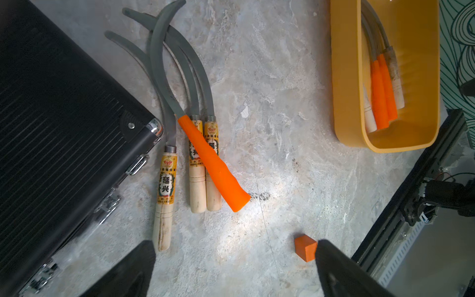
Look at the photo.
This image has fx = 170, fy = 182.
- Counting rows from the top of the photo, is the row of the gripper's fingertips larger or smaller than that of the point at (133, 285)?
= Smaller
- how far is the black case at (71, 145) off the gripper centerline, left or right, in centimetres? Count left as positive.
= 16
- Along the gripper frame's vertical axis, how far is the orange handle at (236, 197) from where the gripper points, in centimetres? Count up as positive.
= -7
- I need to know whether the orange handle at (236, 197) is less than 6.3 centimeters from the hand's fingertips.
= No
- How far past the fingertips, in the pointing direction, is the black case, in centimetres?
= 8
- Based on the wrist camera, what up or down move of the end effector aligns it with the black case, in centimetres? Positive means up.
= 2
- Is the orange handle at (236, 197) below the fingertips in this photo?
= No
